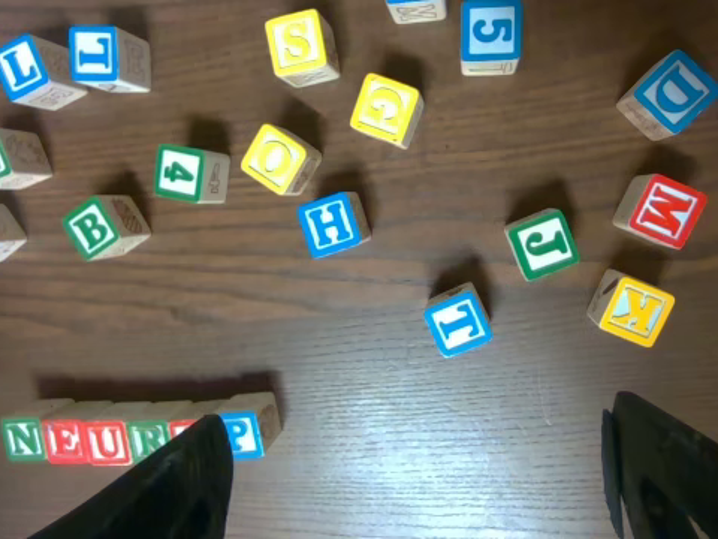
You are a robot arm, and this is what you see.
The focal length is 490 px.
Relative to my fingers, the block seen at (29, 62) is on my left.
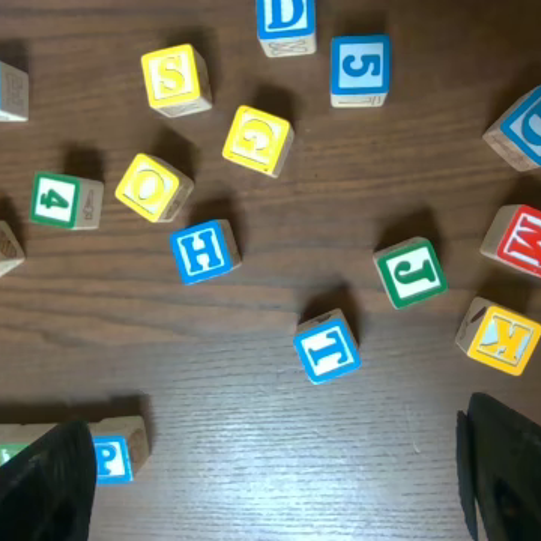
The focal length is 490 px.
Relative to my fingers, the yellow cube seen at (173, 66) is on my left.
